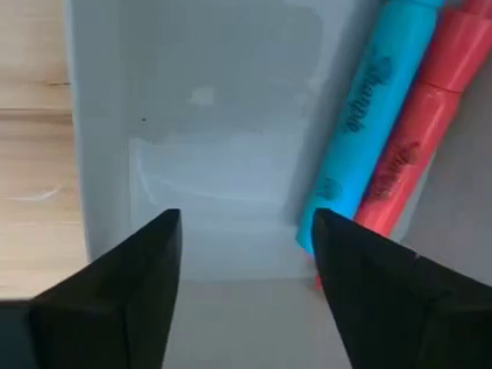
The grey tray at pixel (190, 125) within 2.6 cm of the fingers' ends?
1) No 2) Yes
1

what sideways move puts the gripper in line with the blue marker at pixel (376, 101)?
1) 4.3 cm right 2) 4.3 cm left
1

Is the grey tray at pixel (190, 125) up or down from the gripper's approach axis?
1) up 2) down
1

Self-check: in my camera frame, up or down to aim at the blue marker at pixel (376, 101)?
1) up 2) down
1

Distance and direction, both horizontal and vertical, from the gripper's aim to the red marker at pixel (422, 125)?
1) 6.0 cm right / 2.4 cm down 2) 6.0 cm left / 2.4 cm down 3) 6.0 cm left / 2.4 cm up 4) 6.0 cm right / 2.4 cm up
4

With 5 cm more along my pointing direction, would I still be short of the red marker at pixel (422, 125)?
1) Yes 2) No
2

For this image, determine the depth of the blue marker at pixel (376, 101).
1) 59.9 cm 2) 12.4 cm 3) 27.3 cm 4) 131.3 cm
2

